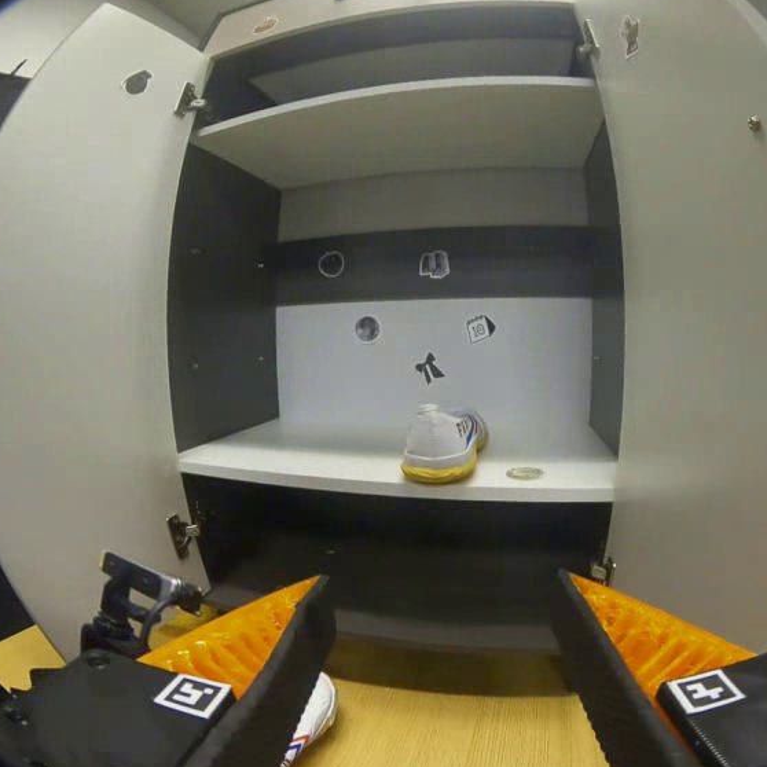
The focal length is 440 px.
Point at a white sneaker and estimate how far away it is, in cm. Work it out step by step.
Pixel: (448, 435)
Opposite edges: (405, 440), (479, 451)
Span in pixels = √((479 − 405)² + (451 − 440)²) = 75 px
True span ≈ 6.6 cm
Distance from the camera = focal length × true span / span in pixels = 440 × 6.6 / 75 = 38.7 cm
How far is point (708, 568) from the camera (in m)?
0.178
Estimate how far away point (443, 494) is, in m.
0.390
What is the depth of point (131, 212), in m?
0.323
